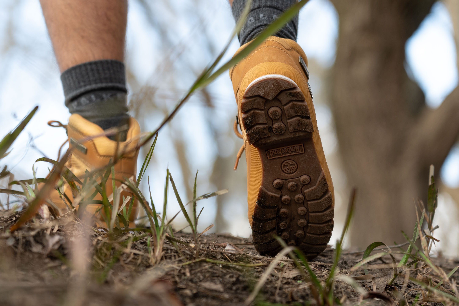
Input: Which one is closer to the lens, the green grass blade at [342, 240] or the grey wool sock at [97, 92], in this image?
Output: the green grass blade
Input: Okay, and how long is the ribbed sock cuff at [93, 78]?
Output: 10.5cm
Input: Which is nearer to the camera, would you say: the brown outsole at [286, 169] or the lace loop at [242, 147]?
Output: the brown outsole
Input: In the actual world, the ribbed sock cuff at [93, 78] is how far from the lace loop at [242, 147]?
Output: 26.9cm
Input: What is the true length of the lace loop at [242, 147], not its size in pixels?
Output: 9.0cm
